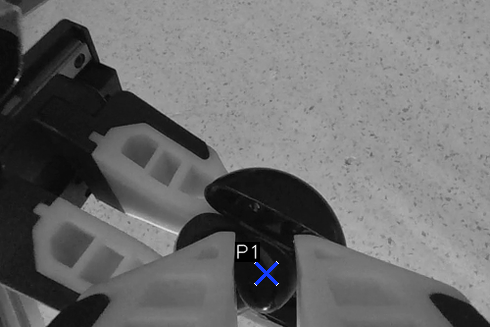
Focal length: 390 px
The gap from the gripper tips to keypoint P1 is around 0.6 cm.
